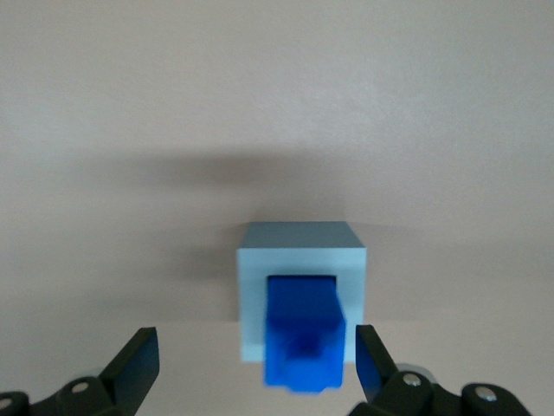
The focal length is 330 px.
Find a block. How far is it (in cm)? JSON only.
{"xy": [305, 320], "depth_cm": 18.8}
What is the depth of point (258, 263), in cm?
24.0
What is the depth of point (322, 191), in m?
0.306
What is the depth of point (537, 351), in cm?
33.7
